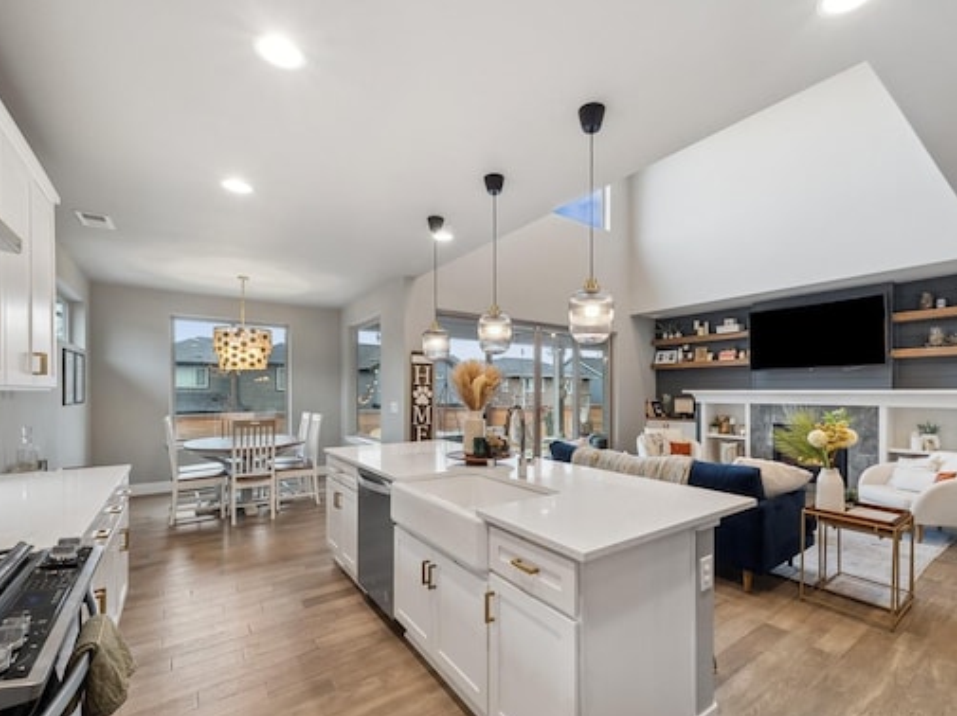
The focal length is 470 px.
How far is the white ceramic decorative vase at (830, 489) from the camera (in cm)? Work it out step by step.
Edge pixels: (830, 467), (830, 511)
True size ≈ 28.3 cm
Size in the image = 511 − 467 = 44 px
Depth = focal length × true size ÷ size in the image = 470 × 28.3 ÷ 44 = 302.3 cm
